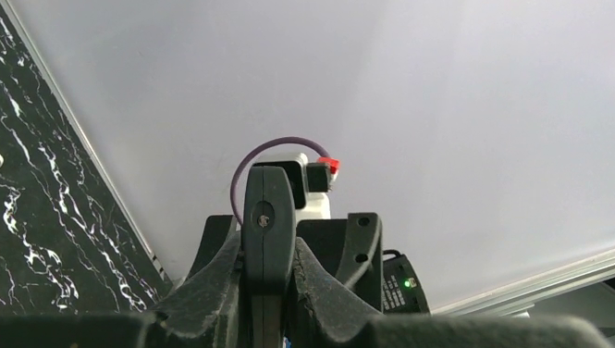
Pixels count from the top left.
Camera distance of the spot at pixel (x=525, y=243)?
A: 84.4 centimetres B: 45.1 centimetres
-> A
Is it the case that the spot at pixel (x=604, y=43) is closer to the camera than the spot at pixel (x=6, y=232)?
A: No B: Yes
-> A
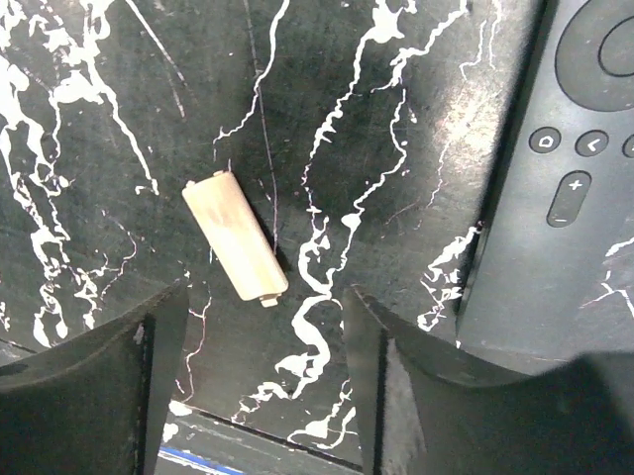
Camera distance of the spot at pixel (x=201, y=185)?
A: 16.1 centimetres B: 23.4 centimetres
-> A
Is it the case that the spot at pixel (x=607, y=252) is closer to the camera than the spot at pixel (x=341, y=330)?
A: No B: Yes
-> B
